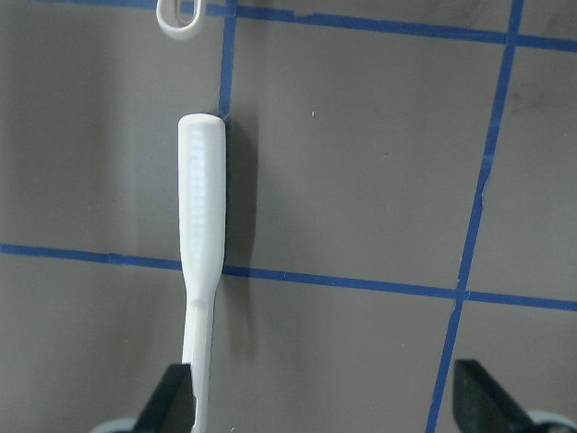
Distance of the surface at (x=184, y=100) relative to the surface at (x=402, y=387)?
Roughly 35.9 cm in a straight line.
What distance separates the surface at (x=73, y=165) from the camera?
About 40.3 cm.
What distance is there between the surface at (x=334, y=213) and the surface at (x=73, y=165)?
My estimate is 25.1 cm.
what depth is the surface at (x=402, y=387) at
Roughly 44.5 cm.
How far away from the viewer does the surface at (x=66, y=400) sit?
It's 46.1 cm away.
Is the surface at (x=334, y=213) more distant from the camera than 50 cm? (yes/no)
No.
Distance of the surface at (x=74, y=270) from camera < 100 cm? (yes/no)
Yes.
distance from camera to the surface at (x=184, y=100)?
It's roughly 38.5 cm from the lens.
